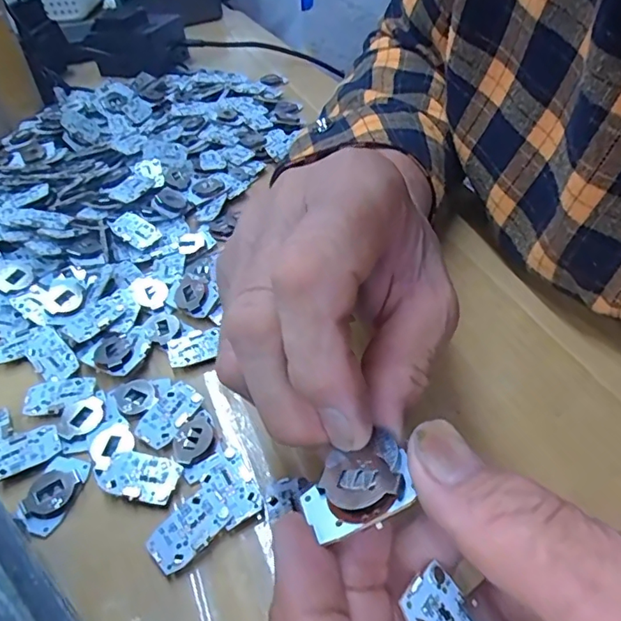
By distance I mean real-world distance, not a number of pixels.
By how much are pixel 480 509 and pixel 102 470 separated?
6.12 inches

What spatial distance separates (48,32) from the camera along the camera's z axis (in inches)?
20.73

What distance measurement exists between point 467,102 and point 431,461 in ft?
0.689

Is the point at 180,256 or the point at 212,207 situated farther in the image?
the point at 212,207

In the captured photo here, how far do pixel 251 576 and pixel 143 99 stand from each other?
403mm

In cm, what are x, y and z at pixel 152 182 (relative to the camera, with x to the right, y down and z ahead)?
(-10.4, -8.5, 33.5)

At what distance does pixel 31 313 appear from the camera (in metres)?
0.271

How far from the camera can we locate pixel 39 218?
0.299 m

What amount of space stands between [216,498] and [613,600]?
0.456ft

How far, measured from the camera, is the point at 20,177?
1.111ft

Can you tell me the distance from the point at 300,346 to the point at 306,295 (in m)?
0.013

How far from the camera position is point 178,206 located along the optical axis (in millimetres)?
329

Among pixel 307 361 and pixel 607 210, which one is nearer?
pixel 307 361

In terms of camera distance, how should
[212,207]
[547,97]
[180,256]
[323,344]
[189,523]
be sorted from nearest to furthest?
1. [323,344]
2. [189,523]
3. [547,97]
4. [180,256]
5. [212,207]

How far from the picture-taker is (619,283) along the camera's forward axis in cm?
21.8

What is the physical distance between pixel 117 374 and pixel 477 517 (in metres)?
0.180

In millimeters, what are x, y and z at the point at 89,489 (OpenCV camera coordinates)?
(-88, 71, 208)

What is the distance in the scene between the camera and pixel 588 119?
19.5 centimetres

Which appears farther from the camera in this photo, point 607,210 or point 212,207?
point 212,207

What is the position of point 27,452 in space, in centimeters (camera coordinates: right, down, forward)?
(-11.7, 5.8, 21.6)

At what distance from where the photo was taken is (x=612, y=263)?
0.220 m

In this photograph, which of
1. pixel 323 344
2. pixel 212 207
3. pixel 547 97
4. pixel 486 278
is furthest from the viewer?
pixel 212 207

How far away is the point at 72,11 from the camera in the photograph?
2.402 ft
